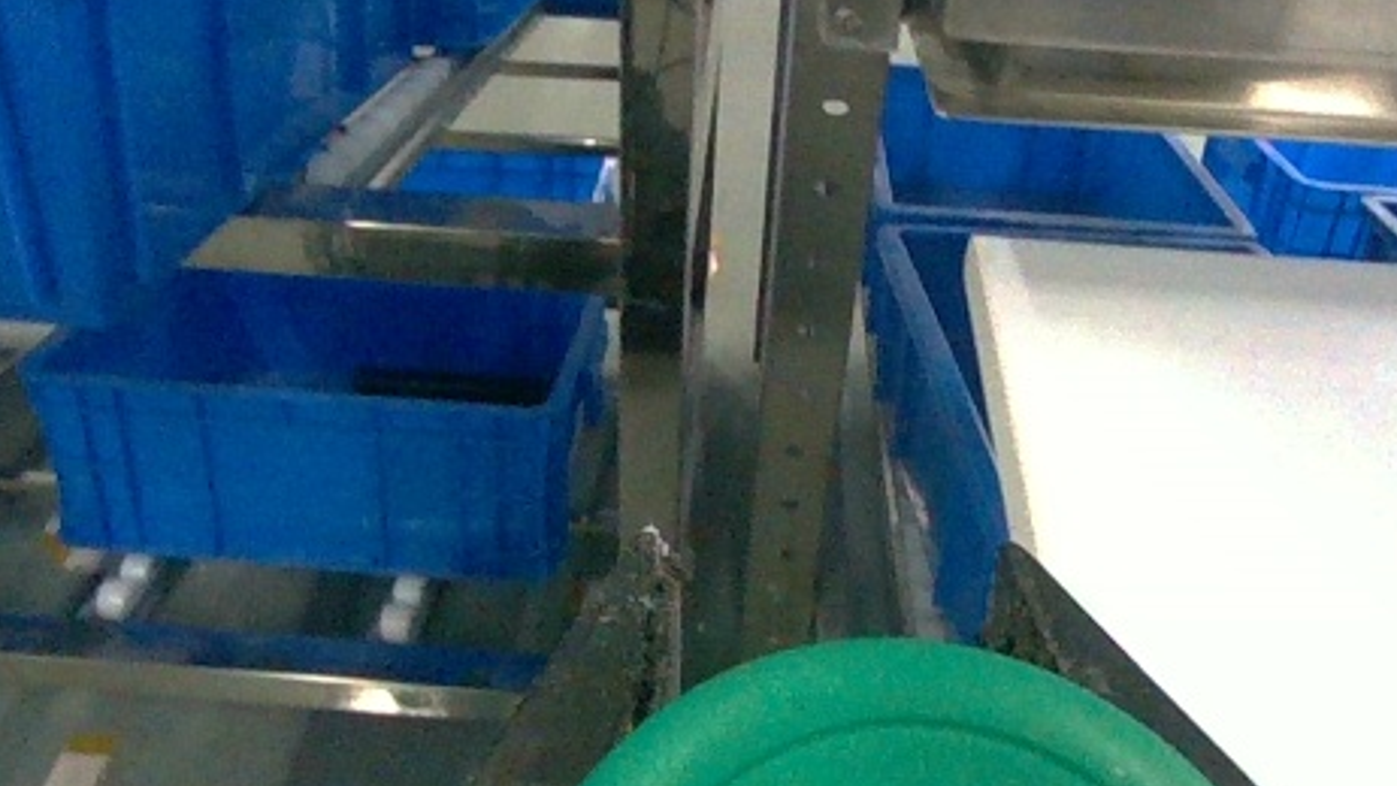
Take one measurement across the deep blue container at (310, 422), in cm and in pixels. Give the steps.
True span ≈ 41.1 cm
Edges: (38, 406), (572, 439)
Span in pixels = √((572 − 38)² + (439 − 406)²) = 535 px
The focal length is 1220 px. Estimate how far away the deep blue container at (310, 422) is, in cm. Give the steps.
Depth = focal length × true span ÷ span in pixels = 1220 × 41.1 ÷ 535 = 93.7 cm
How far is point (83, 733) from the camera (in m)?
1.16
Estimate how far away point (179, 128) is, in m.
0.55
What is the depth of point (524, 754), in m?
0.07
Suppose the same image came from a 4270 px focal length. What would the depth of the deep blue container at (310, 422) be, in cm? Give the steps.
Depth = focal length × true span ÷ span in pixels = 4270 × 41.1 ÷ 535 = 328.0 cm
